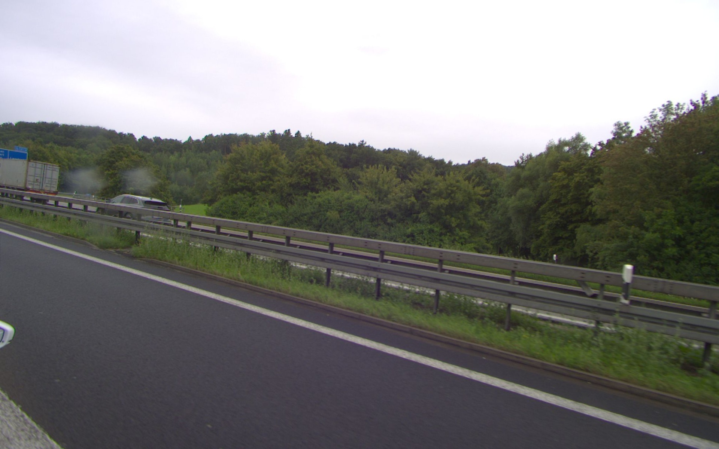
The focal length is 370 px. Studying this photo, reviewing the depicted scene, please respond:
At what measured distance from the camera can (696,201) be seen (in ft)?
65.7

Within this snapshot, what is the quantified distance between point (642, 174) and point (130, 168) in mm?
57421

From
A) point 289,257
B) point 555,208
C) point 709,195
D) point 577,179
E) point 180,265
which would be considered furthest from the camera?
point 555,208

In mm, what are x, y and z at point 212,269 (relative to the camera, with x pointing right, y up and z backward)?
(-3717, -844, -9249)

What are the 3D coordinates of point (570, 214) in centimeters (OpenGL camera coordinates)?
(1945, 176, -3441)

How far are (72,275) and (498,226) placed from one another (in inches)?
1958

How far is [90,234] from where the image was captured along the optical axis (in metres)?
12.6

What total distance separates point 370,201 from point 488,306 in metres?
23.1

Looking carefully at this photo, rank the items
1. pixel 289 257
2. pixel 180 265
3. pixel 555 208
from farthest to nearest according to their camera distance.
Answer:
pixel 555 208
pixel 180 265
pixel 289 257

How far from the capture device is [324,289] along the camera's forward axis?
7.85m

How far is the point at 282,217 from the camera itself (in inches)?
1247

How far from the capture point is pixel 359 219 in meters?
27.9

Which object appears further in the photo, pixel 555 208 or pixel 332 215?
pixel 555 208

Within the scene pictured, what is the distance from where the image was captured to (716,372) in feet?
17.5

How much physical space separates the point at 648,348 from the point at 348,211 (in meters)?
24.3

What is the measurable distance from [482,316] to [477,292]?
0.57 meters

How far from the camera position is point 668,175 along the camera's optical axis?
20945 millimetres

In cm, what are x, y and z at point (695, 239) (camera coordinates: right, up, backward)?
(1623, -22, -1793)

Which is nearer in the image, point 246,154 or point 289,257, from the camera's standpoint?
point 289,257

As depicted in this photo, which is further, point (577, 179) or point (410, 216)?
point (577, 179)

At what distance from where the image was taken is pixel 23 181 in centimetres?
3324

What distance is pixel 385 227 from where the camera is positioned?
26675 millimetres

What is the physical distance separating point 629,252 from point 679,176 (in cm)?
519
